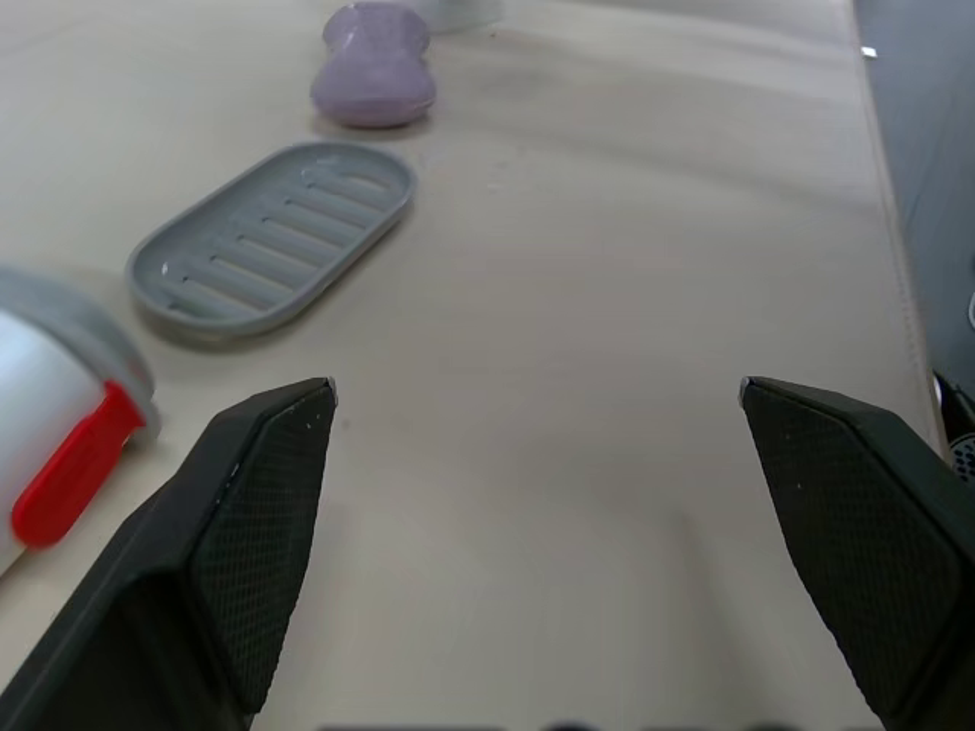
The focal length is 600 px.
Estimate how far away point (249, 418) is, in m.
0.08
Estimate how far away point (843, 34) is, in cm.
31.5
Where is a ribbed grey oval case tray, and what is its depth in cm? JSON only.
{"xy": [249, 258], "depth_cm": 16.3}
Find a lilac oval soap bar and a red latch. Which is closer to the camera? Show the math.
Lilac oval soap bar: at (374, 82), depth ≈ 22.3 cm
Red latch: at (72, 475), depth ≈ 10.5 cm
Comparison: 10.5 < 22.3
Closer: red latch
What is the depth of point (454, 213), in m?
0.18
